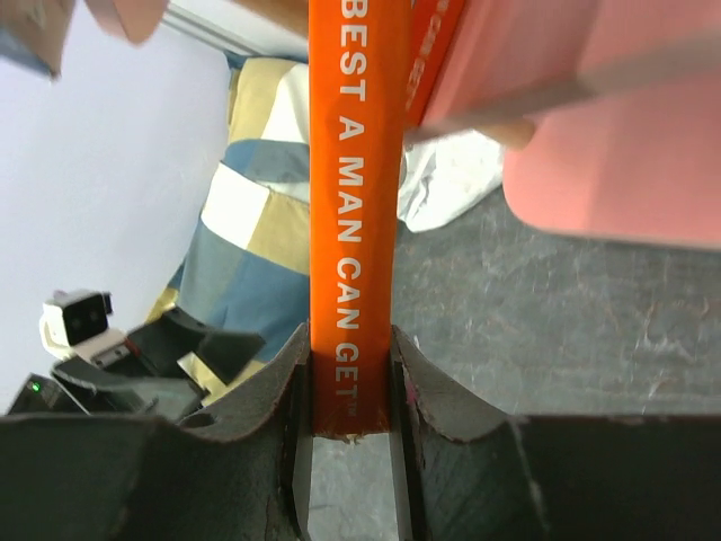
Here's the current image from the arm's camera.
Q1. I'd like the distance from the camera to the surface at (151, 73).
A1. 0.778 m

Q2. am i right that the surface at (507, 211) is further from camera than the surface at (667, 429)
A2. yes

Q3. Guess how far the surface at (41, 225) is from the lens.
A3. 0.751 m

